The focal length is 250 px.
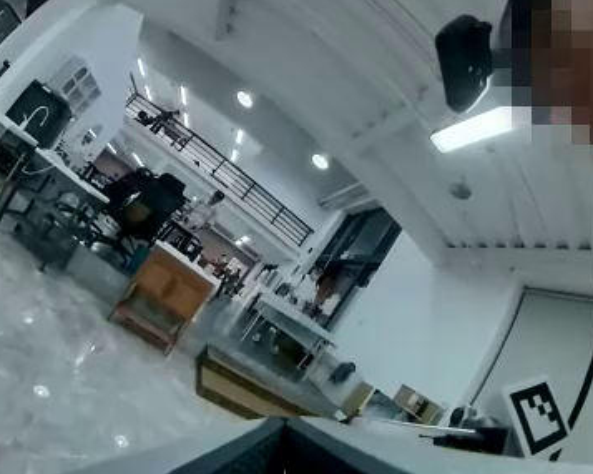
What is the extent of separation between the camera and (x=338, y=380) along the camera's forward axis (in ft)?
9.58

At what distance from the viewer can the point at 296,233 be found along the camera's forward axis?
6894 mm

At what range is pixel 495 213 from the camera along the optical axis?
2274 mm

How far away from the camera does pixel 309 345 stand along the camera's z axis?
3.35 m

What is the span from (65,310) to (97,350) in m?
0.42

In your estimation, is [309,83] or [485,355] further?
[309,83]

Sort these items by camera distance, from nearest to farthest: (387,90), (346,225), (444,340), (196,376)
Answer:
(196,376) → (387,90) → (444,340) → (346,225)

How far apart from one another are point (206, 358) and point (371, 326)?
101.40 inches

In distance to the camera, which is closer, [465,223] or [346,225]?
[465,223]

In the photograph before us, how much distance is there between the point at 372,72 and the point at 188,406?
2.89 meters

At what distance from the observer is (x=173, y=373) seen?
156.5cm

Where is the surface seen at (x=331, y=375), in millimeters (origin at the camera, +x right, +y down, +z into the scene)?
(502, 1864, 3050)

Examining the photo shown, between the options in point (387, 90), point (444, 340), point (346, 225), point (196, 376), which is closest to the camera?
point (196, 376)

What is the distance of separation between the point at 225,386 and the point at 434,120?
107.14 inches

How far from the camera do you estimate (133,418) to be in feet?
2.84

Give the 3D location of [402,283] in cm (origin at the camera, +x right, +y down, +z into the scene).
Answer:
(165.9, 67.6, 369.4)

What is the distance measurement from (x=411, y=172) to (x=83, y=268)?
3.44 meters

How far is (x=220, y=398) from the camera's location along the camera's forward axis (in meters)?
1.55

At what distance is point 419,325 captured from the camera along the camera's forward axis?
2.87 m

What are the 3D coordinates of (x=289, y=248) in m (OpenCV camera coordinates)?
(-0.176, 0.301, 6.681)

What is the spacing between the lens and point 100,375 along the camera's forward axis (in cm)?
98.8

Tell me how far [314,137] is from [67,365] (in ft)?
9.85
